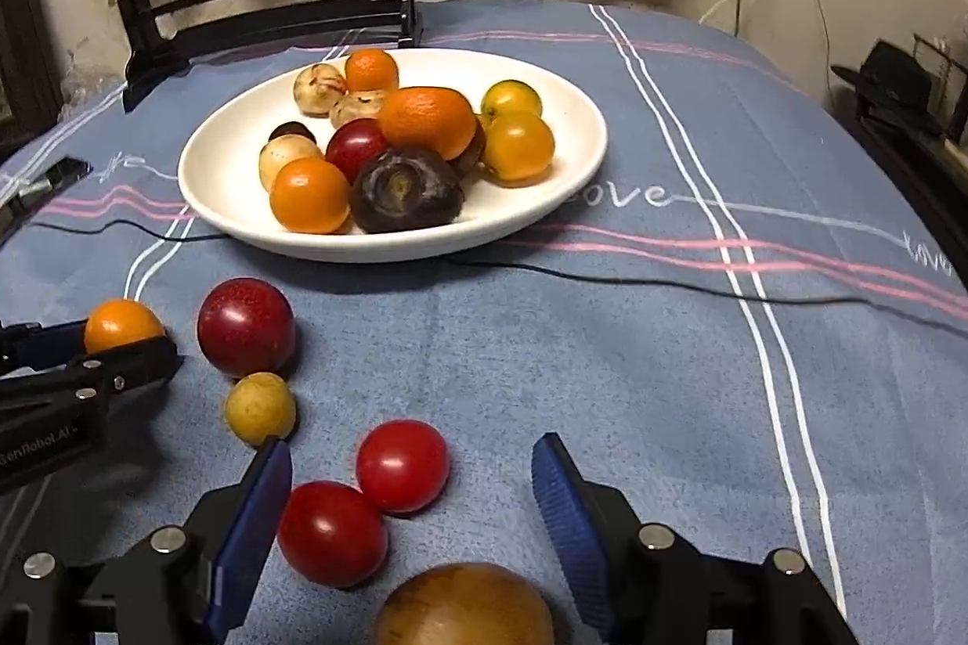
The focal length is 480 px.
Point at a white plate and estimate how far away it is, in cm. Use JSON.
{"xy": [218, 179], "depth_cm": 26.9}
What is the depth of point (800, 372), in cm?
15.3
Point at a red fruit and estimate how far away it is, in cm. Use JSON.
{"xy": [332, 533], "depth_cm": 11.8}
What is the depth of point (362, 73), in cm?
30.6
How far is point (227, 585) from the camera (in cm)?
6.8
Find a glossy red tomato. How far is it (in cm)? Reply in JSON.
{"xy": [402, 459], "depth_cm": 13.6}
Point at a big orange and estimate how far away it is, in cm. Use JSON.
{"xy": [436, 119], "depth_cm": 20.1}
